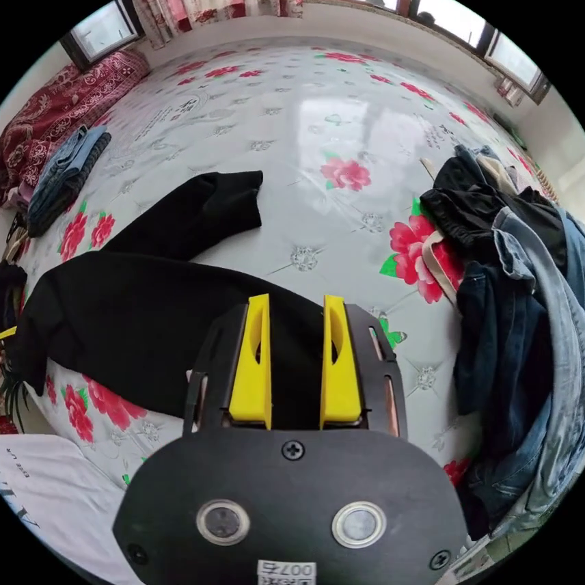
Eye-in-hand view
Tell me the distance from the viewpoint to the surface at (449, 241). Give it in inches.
11.1 inches
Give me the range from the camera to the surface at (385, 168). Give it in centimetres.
31.9 centimetres
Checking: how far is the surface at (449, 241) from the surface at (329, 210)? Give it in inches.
9.2 inches
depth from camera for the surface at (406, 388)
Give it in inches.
9.5 inches
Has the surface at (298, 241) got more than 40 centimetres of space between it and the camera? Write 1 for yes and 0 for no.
0
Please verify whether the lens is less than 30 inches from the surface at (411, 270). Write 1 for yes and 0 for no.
1
